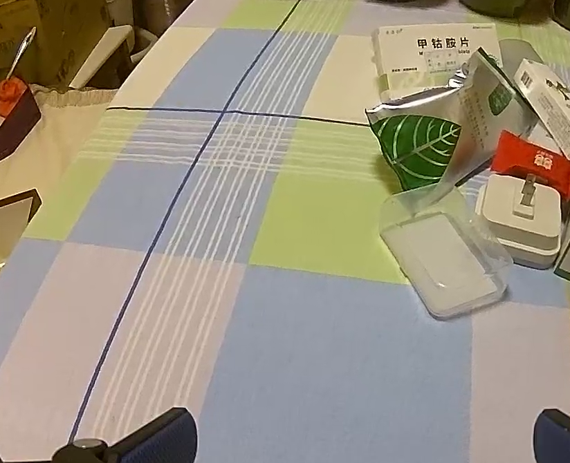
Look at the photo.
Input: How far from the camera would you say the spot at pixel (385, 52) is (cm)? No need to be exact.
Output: about 44 cm
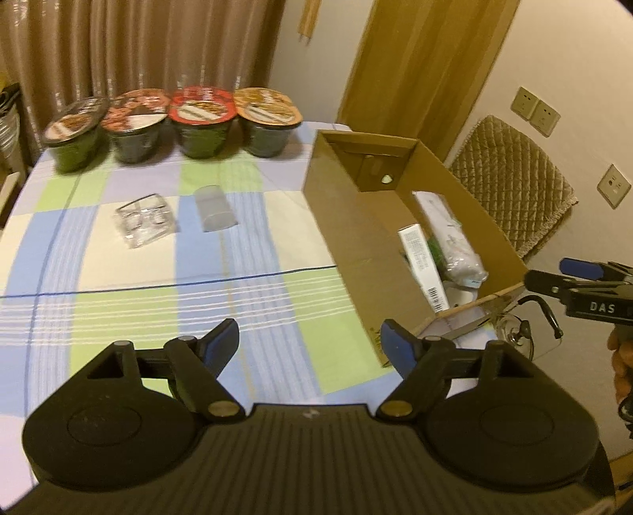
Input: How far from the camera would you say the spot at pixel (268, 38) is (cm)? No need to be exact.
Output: about 117 cm
